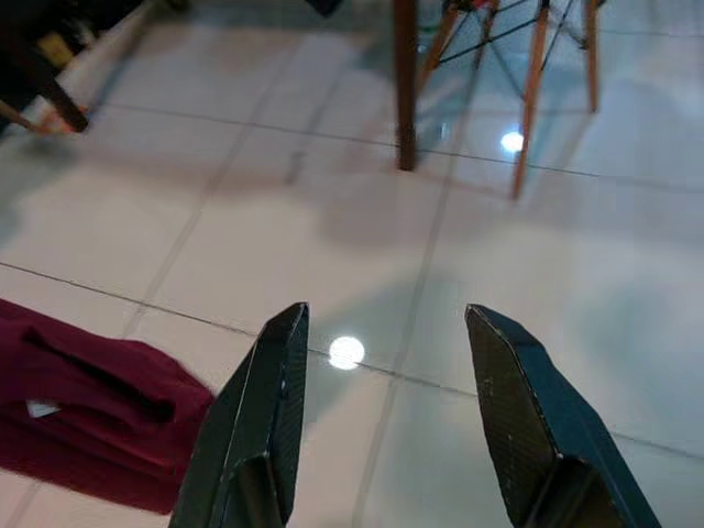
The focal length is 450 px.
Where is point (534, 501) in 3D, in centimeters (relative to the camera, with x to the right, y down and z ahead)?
(3.0, 4.0, 7.3)

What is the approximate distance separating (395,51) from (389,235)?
36.4 cm

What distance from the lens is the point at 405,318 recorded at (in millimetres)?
875

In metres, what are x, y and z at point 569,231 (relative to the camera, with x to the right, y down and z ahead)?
(0.454, -0.053, 0.922)

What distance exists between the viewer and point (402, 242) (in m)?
0.958

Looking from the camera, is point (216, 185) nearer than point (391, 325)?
No

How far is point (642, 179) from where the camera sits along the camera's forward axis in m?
0.967

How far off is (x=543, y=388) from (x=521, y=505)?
2.0cm

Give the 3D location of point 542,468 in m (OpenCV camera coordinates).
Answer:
(0.030, 0.033, 0.069)

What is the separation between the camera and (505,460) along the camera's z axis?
3.23 inches

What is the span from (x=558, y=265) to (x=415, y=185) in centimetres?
35.3

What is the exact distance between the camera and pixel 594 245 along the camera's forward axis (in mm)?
898

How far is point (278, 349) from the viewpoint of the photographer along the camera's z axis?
8.6 centimetres

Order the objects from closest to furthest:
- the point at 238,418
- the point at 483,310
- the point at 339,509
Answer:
the point at 238,418, the point at 483,310, the point at 339,509

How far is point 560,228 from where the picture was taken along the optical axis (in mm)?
927

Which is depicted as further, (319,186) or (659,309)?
(319,186)

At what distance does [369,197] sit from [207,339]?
46.6cm

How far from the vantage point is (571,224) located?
0.929m

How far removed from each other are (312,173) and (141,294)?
47.6 centimetres

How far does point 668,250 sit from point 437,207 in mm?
460

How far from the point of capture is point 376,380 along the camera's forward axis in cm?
82.6

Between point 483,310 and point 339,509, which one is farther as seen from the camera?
point 339,509

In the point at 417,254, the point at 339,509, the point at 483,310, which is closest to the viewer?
the point at 483,310
